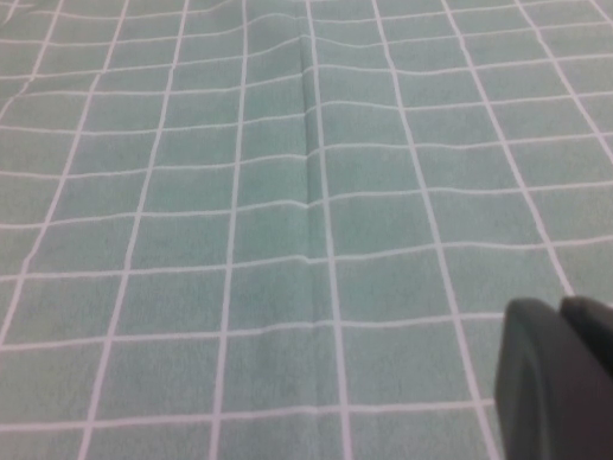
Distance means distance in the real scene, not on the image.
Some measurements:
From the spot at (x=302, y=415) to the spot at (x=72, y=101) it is 269 mm.
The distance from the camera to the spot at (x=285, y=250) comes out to 322 mm.
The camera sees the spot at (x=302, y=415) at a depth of 256 mm.
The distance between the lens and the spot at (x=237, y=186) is 360 mm.
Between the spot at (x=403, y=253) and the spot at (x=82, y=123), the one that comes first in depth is the spot at (x=403, y=253).
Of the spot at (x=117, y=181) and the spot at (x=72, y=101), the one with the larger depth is the spot at (x=72, y=101).
